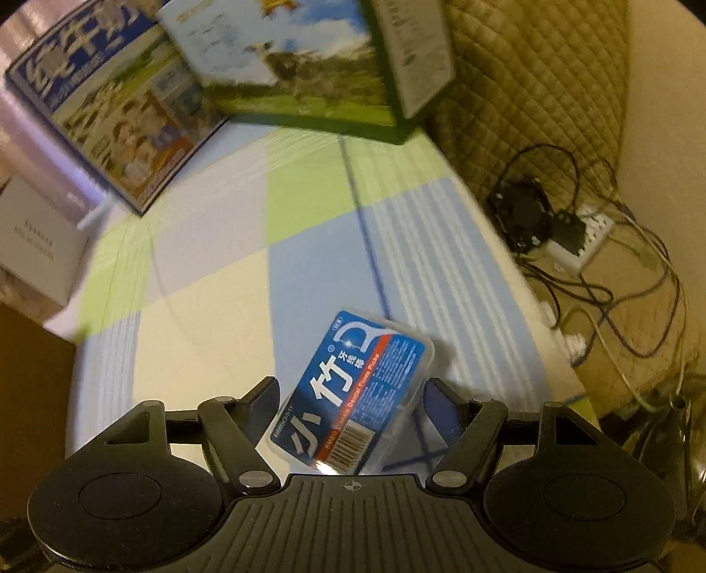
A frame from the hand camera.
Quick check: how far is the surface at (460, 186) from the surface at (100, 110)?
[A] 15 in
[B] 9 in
[A] 15 in

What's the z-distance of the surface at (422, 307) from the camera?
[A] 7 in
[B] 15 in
[A] 7 in

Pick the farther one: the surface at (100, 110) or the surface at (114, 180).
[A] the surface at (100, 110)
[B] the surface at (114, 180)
[B] the surface at (114, 180)

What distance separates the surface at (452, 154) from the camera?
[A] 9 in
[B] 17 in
[B] 17 in

